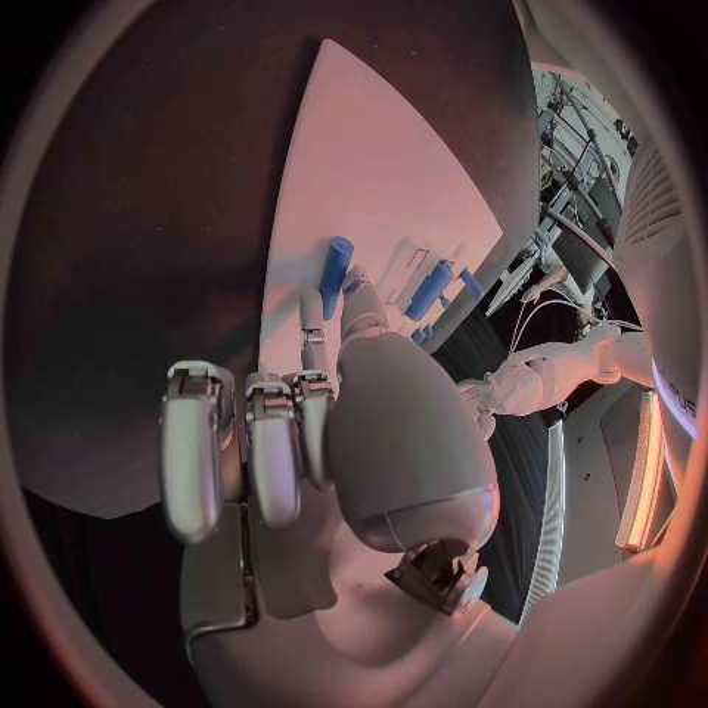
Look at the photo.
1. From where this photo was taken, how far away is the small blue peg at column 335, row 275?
11.9cm
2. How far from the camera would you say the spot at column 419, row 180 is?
11.2cm
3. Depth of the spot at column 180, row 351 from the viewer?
10.0cm
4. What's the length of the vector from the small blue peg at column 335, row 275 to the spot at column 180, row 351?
10.8cm
